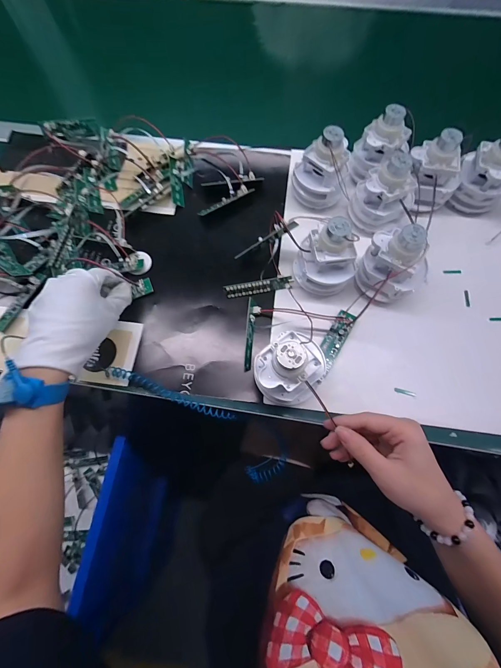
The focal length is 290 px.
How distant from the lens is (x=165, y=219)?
0.399m

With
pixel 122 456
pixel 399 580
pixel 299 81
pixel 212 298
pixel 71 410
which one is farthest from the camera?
pixel 299 81

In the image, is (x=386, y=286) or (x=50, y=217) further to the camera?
(x=50, y=217)

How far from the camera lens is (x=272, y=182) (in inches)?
16.38

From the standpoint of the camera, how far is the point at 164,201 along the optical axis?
1.321 feet

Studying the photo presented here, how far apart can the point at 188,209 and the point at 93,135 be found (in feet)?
0.715

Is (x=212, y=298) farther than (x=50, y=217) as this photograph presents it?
No

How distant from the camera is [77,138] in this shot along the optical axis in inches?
18.04

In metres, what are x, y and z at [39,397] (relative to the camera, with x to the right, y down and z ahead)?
(-0.173, 0.052, 0.237)

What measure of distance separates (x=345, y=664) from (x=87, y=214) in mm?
519

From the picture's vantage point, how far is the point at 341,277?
12.76 inches

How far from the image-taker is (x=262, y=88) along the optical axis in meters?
1.614

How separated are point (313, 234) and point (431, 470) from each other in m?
0.246

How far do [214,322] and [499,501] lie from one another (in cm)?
64.9

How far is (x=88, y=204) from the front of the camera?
396 millimetres

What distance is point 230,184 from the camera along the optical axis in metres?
0.396

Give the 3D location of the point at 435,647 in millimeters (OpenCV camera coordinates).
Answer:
(126, 214, 197)

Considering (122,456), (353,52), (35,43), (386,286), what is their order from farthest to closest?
1. (353,52)
2. (35,43)
3. (122,456)
4. (386,286)

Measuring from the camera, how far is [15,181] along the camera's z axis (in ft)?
1.281

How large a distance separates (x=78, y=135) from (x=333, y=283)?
1.508ft

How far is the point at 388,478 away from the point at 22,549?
0.297 metres

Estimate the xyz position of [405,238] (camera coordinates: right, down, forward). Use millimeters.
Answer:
(151, -94, 282)

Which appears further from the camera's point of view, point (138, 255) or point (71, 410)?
point (71, 410)
